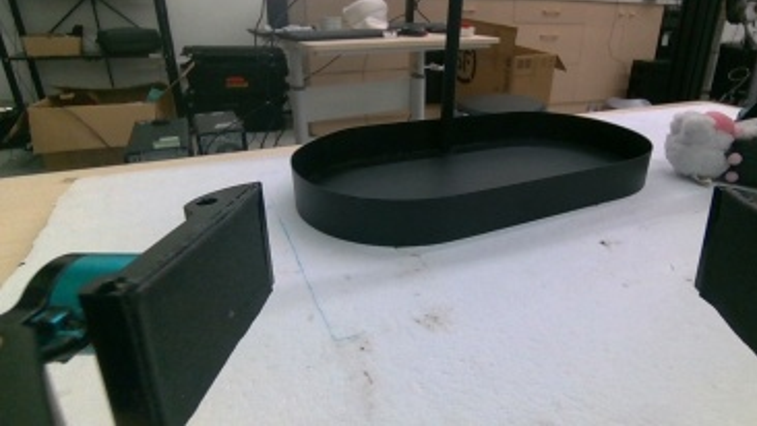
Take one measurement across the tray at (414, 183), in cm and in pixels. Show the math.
Real size ≈ 25.4 cm
Edge pixels: (296, 195), (648, 160)
Apparent size = √((648 - 296)² + (195 - 160)²) = 354 px
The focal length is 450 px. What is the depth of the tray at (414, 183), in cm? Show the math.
Distance = focal length · real size / apparent size = 450 · 25.4 / 354 = 32.3 cm
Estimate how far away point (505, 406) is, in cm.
16.1
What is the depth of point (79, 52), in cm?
228.8
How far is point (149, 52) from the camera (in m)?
2.396
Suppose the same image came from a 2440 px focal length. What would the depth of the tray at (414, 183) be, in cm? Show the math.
Distance = focal length · real size / apparent size = 2440 · 25.4 / 354 = 175.1 cm
